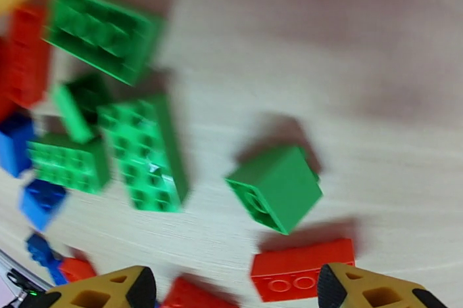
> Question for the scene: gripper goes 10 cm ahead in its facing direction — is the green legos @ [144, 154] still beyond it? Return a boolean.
false
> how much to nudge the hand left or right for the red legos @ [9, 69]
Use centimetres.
Maybe 15.3 cm left.
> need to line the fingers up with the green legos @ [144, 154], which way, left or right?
Hmm, left.
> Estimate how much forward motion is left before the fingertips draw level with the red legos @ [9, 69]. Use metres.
The red legos @ [9, 69] is 0.083 m ahead.
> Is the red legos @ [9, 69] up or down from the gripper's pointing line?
Go up.
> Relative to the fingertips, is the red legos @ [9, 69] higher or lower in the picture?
The red legos @ [9, 69] is higher in the picture.
